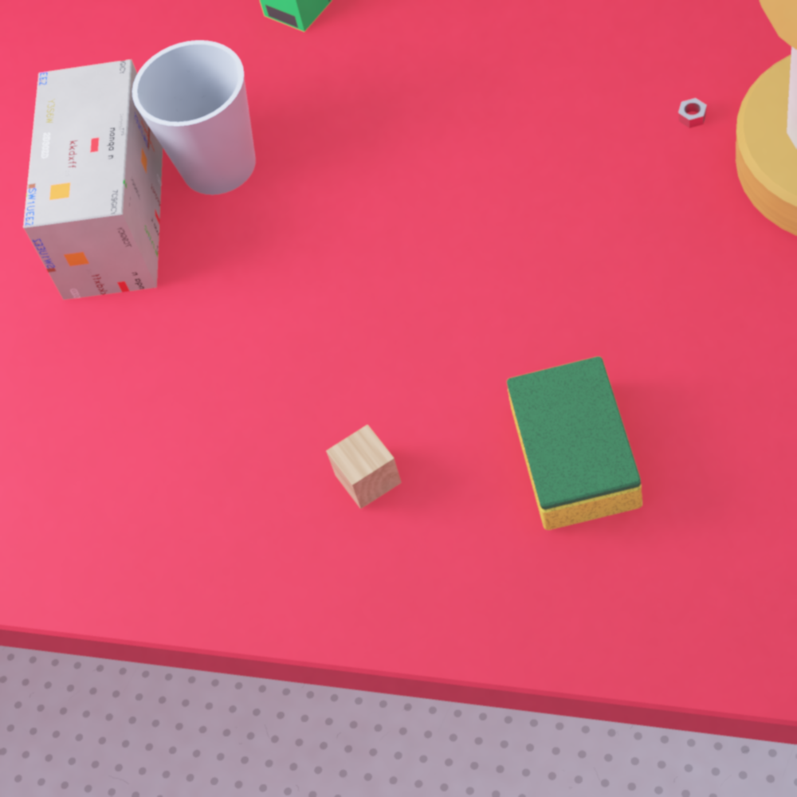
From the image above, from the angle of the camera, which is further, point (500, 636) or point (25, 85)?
point (25, 85)

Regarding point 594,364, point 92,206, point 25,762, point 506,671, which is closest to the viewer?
point 506,671

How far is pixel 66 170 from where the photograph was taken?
1.03 m

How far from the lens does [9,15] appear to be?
1.23 m

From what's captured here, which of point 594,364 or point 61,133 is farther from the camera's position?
point 61,133

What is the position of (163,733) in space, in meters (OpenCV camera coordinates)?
(-0.236, 0.337, 1.676)

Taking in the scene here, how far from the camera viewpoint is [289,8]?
1.15 meters

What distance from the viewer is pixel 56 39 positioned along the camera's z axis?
1.20m

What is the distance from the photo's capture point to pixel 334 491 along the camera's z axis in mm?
964

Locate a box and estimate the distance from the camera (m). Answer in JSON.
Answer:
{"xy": [94, 182], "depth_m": 1.018}

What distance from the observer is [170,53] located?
1066 millimetres

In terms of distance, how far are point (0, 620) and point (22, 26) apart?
48.0 centimetres

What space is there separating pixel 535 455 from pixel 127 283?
303 mm

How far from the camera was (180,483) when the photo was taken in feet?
3.23

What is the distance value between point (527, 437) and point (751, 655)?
169 millimetres

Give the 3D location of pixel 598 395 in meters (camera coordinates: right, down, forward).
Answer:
(0.112, -0.002, 0.935)

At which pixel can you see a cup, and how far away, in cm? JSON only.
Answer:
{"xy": [192, 95], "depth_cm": 109.4}

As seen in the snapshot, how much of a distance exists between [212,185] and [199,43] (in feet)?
0.30

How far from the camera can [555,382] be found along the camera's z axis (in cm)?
94.4
